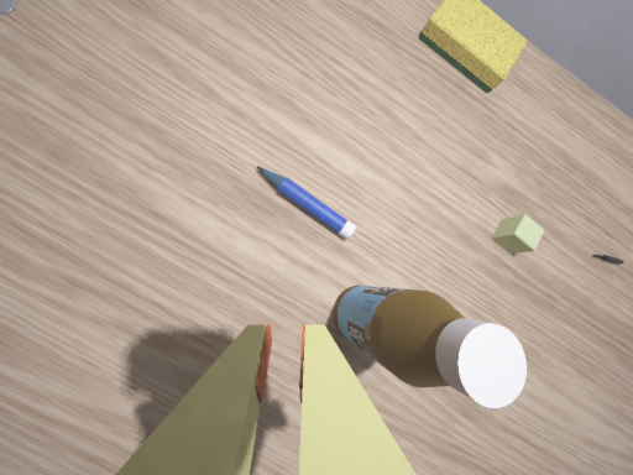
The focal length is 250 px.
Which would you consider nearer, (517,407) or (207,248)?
(207,248)

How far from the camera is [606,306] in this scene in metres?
0.291

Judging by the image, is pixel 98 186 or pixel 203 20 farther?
pixel 203 20

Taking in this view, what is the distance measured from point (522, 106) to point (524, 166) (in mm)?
79

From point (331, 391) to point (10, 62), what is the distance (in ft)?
1.173

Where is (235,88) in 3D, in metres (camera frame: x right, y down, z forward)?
(-0.080, -0.147, 0.249)

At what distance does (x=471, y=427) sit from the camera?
24.0 centimetres

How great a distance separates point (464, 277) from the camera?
0.263m

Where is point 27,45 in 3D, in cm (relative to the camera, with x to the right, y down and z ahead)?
(-25.1, -16.7, 22.0)

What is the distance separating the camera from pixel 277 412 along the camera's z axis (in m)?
0.211

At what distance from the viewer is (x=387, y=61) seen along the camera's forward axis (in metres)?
0.288

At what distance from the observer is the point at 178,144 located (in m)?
0.230

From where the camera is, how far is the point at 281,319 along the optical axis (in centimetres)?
22.3

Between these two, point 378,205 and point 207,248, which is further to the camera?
point 378,205

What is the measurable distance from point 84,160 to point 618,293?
1.880ft

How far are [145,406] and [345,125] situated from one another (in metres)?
0.304

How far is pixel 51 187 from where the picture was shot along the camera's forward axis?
0.206 meters
